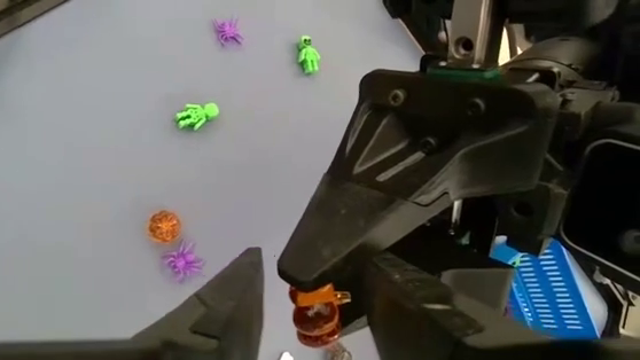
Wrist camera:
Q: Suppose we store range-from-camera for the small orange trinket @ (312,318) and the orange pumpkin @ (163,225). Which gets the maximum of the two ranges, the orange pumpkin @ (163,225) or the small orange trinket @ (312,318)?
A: the orange pumpkin
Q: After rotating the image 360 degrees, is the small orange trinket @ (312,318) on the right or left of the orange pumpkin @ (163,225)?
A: right
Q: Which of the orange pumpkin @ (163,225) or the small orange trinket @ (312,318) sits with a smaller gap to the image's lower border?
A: the small orange trinket
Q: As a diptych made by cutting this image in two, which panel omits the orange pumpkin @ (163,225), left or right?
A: right
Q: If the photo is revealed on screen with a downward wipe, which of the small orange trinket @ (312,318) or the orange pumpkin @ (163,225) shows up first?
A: the orange pumpkin
